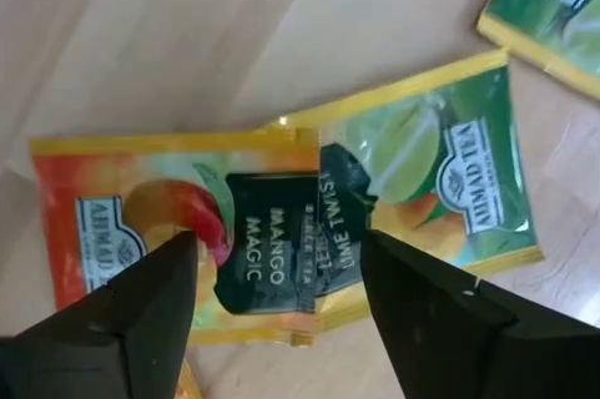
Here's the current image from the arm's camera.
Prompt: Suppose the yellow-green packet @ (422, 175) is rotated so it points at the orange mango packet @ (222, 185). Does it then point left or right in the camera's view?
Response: left

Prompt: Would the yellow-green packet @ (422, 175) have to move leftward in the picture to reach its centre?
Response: yes

